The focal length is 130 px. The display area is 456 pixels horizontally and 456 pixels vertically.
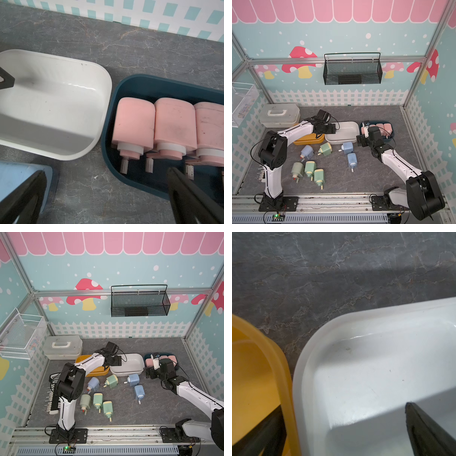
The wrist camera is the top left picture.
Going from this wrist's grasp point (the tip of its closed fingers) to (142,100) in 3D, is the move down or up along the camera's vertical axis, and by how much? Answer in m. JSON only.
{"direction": "up", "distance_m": 0.064}

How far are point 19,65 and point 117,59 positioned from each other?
0.236m

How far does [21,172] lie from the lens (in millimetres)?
140

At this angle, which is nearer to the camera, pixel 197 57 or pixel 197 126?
pixel 197 126

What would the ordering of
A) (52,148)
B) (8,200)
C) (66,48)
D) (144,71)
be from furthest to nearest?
(66,48) → (144,71) → (52,148) → (8,200)

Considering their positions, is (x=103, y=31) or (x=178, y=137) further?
(x=103, y=31)

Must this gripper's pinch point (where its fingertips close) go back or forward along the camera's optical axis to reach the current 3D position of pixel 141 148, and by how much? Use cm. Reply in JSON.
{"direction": "forward", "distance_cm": 7.0}

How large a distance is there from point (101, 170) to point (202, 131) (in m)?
0.161

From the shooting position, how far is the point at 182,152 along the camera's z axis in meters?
0.166

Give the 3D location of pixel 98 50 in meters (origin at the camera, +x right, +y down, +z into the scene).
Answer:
(-0.036, -0.156, 0.336)

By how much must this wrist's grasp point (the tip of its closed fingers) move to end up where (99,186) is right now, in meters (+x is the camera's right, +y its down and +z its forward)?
(-0.017, 0.067, 0.112)

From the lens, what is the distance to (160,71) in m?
0.314

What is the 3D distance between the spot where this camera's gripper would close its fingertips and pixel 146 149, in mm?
89

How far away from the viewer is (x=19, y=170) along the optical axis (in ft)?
0.464

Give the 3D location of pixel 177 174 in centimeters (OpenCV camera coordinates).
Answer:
(4.3, 3.8, 8.6)

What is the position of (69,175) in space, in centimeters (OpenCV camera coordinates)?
(-7.3, 10.0, 21.3)

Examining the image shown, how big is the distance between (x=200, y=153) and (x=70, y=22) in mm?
453

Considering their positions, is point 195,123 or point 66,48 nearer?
point 195,123

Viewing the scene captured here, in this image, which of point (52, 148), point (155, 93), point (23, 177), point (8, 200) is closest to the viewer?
point (8, 200)

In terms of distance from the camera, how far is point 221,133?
17.0 cm

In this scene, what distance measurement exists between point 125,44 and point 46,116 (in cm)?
27.0

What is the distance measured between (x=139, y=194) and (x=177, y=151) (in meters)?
0.096

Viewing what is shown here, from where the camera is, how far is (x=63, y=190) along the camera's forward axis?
203mm

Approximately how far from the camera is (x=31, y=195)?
0.080 m

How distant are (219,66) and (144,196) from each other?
343mm

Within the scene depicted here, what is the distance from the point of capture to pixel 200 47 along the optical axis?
0.354 meters

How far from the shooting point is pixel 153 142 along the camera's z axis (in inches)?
6.87
